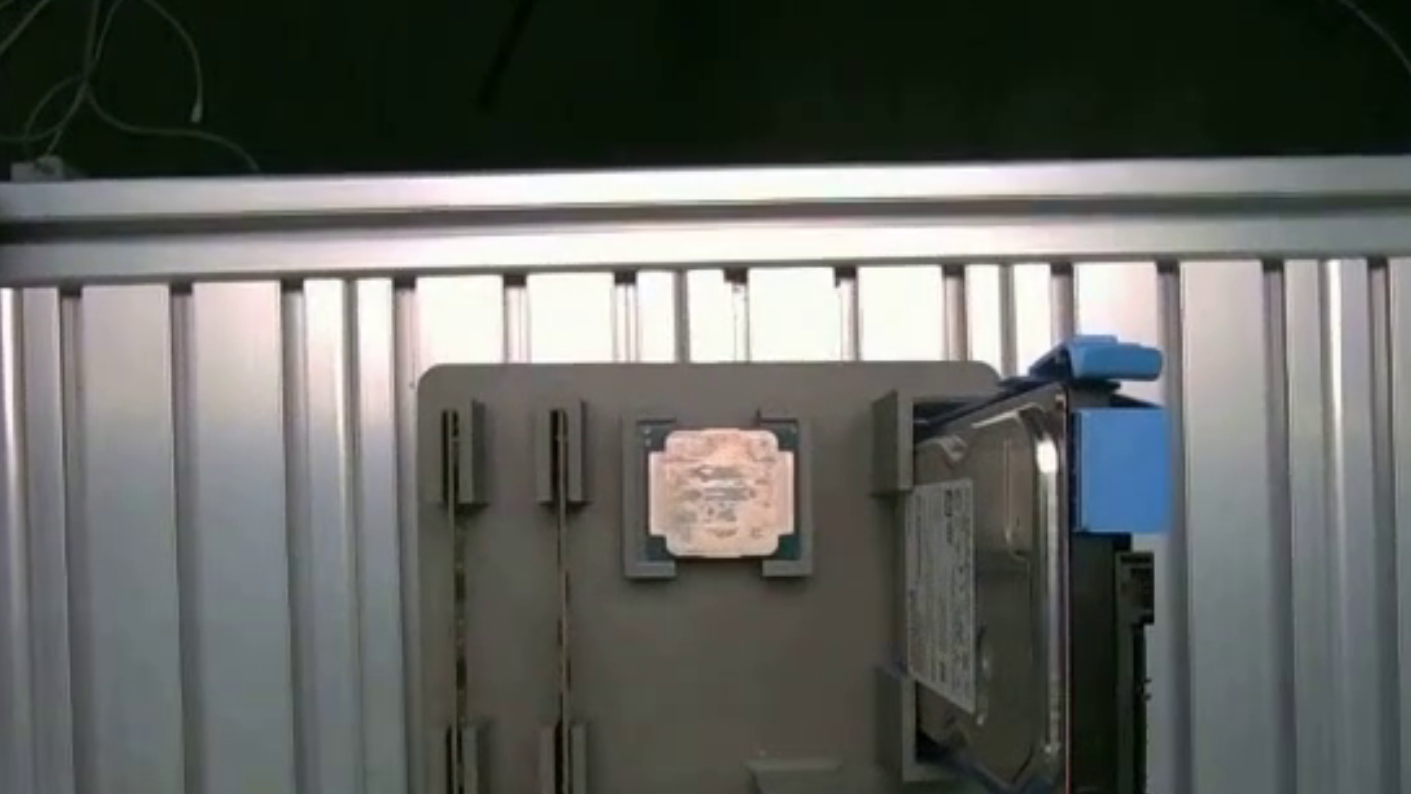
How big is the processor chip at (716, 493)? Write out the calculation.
True size ≈ 4.8 cm
Opposite edges: (649, 493), (792, 493)
Size in pixels = 792 - 649 = 143 px
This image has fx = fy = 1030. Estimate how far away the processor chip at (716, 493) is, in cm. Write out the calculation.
Depth = focal length · true size / size in pixels = 1030 · 4.8 / 143 = 34.6 cm
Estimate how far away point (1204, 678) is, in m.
0.372
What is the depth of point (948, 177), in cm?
37.1
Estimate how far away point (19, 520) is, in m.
0.362
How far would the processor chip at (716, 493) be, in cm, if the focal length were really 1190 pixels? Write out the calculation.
Depth = focal length · true size / size in pixels = 1190 · 4.8 / 143 = 39.9 cm
